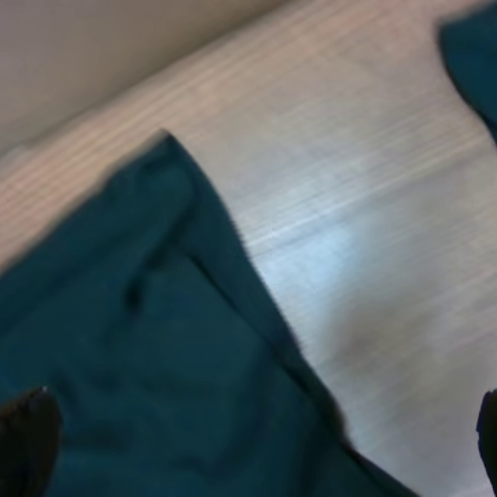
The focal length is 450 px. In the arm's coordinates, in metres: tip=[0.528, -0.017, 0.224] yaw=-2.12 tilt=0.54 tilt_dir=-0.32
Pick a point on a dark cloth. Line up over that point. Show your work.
Dark cloth: at (129, 318)
Going straight down, the gripper lands at: (313, 325)
Error right in the image: about -0.135 m
Error up in the image: about 0.003 m
Image right, in the arm's axes = (cos(yaw), sin(yaw)) = (cos(-2.12), sin(-2.12)) = (-0.522, -0.853)
Image up, in the arm's axes = (-sin(yaw), cos(yaw)) = (0.853, -0.522)
Move = error right * image right + error up * image up = -0.135 * (-0.522, -0.853) + 0.003 * (0.853, -0.522) = (0.073, 0.114) m
Target = tip + move = (0.528, -0.017) + (0.073, 0.114) = (0.601, 0.097) m
Length of the move = sqrt(0.073^2 + 0.114^2) = 0.135 m
Lined up already (within 0.02 m)? 0.135 >= 0.02, so no
